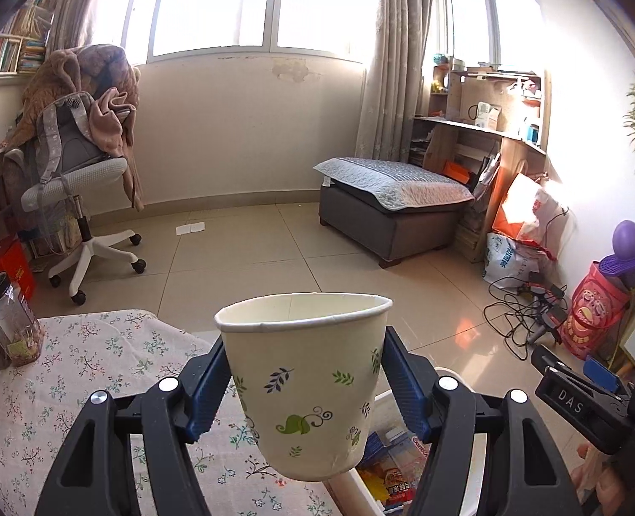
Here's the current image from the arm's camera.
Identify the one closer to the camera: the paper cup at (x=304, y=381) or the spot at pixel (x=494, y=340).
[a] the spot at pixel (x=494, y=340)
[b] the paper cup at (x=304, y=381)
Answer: b
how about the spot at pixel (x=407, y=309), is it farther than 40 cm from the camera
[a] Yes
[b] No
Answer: a
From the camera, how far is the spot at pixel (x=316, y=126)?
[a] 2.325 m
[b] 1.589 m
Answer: b
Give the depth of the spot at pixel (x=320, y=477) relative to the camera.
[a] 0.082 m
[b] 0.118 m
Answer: a
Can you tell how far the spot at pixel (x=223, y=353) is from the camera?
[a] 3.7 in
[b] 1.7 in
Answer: a
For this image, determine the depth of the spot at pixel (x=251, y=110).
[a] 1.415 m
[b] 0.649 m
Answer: a
